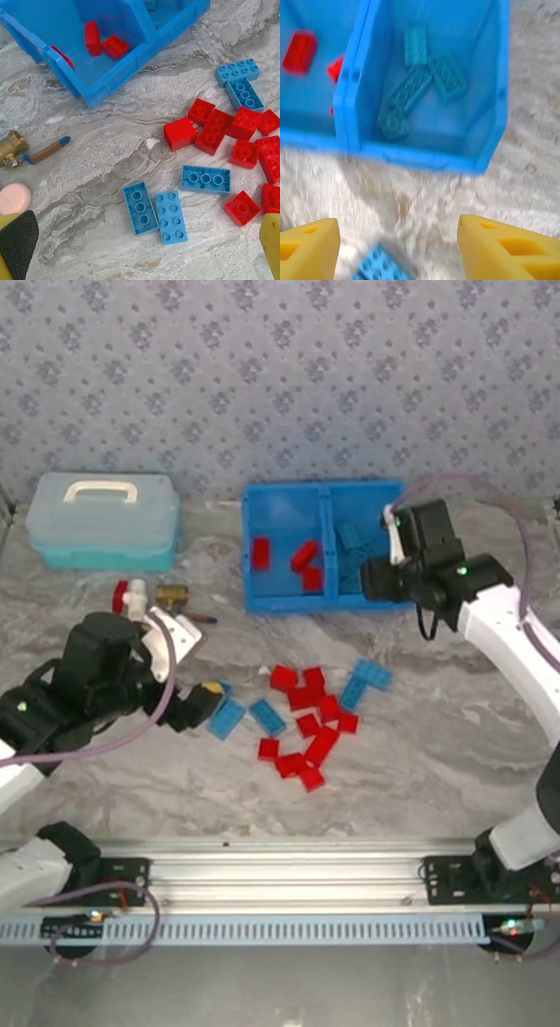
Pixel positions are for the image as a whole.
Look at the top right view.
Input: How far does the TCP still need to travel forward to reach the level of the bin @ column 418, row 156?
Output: 6.0 inches
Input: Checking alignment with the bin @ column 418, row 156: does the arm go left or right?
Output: right
